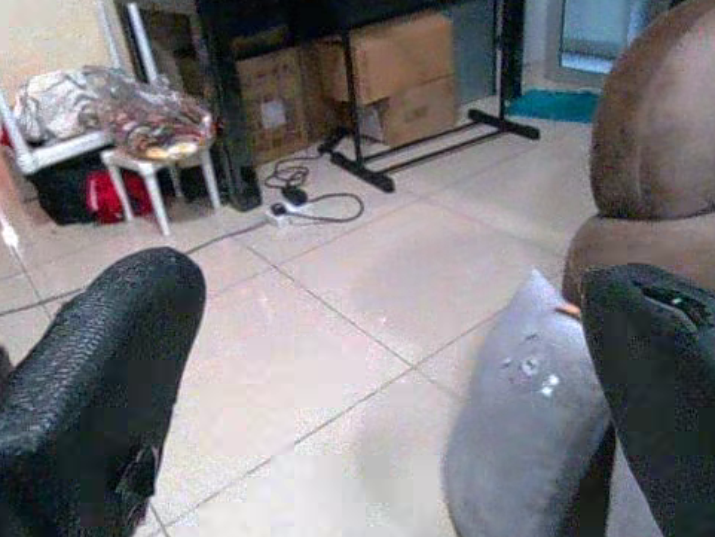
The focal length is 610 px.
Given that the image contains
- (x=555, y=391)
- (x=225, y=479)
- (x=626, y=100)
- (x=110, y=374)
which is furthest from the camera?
(x=225, y=479)

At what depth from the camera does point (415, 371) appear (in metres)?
1.290

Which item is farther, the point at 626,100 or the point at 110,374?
the point at 626,100

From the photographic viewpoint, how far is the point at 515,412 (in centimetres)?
82.0

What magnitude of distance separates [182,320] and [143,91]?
175.9 cm

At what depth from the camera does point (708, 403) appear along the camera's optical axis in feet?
0.232

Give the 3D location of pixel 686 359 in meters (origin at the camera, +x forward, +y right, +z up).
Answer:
(0.074, 0.040, -0.011)

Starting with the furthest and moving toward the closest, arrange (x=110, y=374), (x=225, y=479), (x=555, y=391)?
(x=225, y=479)
(x=555, y=391)
(x=110, y=374)

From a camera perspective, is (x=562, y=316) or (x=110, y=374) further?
(x=562, y=316)

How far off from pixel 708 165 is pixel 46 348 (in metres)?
1.068

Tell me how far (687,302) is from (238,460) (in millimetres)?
1148

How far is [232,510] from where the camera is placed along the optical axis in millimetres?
1049

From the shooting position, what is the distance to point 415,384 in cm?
125.7

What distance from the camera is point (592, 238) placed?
967mm

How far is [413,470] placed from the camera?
3.543 feet

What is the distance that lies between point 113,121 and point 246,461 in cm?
112.8

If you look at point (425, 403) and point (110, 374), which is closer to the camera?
point (110, 374)

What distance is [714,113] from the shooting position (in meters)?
0.918

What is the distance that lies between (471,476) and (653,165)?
1.782ft

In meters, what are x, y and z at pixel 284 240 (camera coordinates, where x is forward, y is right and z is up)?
(1.799, -0.216, 0.084)

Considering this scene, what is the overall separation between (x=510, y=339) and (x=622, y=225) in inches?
10.99

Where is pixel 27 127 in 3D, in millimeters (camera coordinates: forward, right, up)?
(1909, -1068, 457)

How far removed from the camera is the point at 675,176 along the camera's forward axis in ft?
3.055
